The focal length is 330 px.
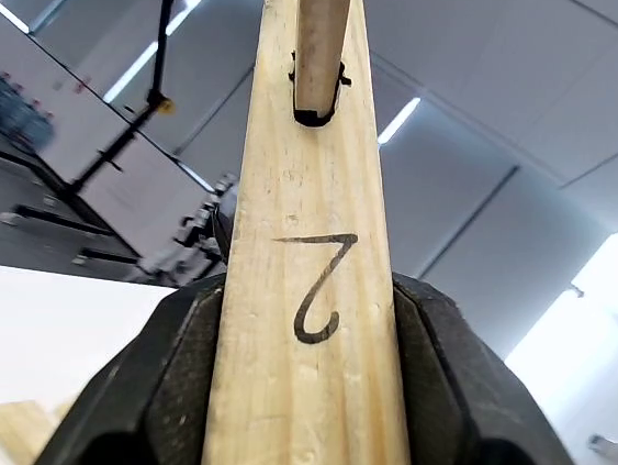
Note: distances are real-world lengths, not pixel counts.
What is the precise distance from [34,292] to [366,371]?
588mm

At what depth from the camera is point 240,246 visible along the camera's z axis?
81mm

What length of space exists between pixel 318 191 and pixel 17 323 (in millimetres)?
502

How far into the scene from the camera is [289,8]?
0.415 feet

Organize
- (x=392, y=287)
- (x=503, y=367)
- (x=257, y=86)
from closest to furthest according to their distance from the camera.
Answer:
(x=503, y=367), (x=392, y=287), (x=257, y=86)

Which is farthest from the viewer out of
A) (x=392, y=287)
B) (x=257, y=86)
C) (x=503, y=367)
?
(x=257, y=86)

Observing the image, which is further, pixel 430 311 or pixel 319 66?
pixel 319 66

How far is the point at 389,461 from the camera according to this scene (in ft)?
0.20

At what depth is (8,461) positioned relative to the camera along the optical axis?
0.27 m

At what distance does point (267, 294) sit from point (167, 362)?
0.03 meters

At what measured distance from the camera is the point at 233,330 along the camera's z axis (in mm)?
72

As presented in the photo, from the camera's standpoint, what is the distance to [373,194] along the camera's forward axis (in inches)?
3.51

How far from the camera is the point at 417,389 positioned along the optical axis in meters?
0.06

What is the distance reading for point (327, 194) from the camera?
8.8 cm

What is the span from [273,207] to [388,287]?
0.115 feet

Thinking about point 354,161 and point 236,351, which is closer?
point 236,351

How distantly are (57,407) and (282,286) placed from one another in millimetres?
419

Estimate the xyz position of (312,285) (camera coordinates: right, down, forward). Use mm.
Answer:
(1, 12, 76)

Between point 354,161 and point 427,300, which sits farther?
point 354,161

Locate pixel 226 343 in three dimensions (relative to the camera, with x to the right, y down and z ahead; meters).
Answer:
(-0.018, 0.024, 0.071)

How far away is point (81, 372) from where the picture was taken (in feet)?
1.38

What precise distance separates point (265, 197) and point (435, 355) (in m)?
0.06

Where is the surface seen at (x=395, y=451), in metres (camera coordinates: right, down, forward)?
(0.016, 0.041, 0.060)
